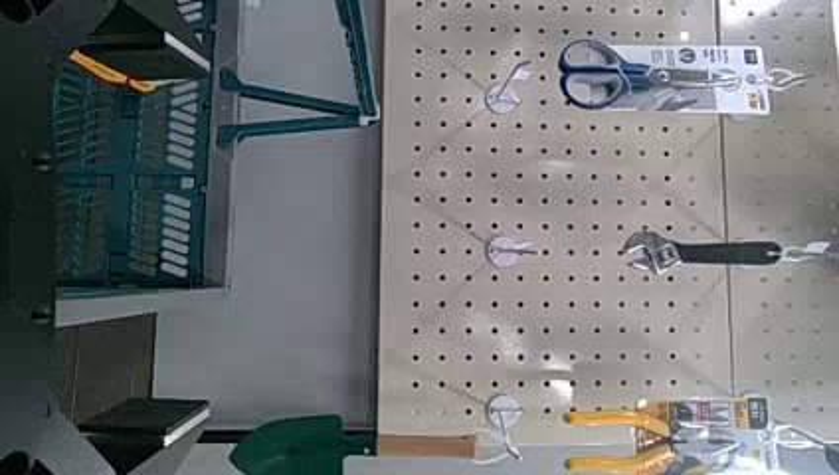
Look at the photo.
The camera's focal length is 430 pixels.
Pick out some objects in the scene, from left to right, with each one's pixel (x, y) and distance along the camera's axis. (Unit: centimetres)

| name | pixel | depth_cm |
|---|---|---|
| metal pegboard hook | [501, 99] | 49.1 |
| metal pegboard hook | [503, 412] | 46.5 |
| metal pegboard hook | [503, 250] | 47.7 |
| blue scissors | [594, 76] | 40.4 |
| yellow handled pliers | [659, 454] | 38.1 |
| metal pegboard hook | [780, 80] | 50.4 |
| metal pegboard hook | [816, 250] | 41.8 |

